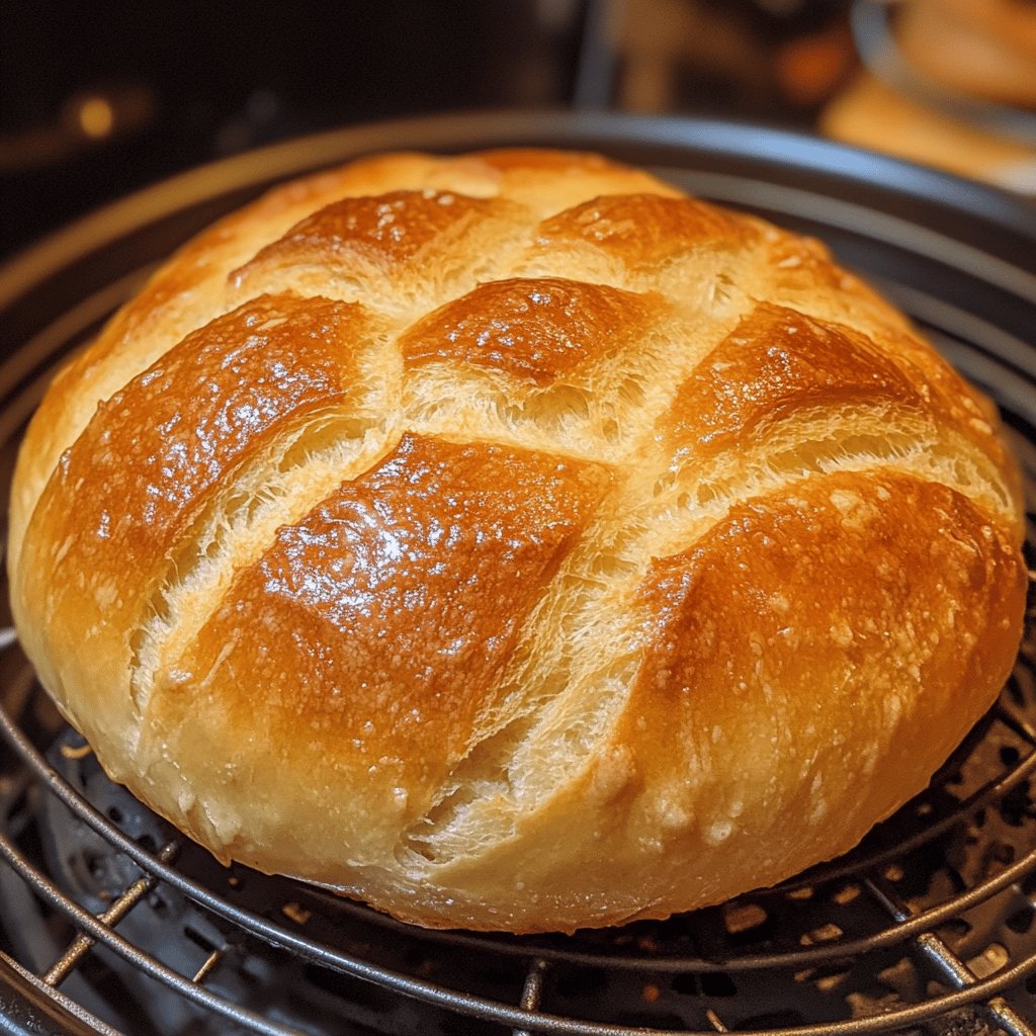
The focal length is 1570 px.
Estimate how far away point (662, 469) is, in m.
0.31
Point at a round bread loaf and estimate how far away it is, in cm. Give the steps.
Position in the image: (517, 542)
Endpoints: (16, 513), (1025, 578)
Size in the image = sqrt((1025 - 16)^2 + (578 - 513)^2) = 1011 px
True size: about 20.0 cm
Depth = focal length * true size / size in the image = 1570 * 20.0 / 1011 = 31.1 cm
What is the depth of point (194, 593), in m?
0.31
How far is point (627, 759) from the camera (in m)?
0.29
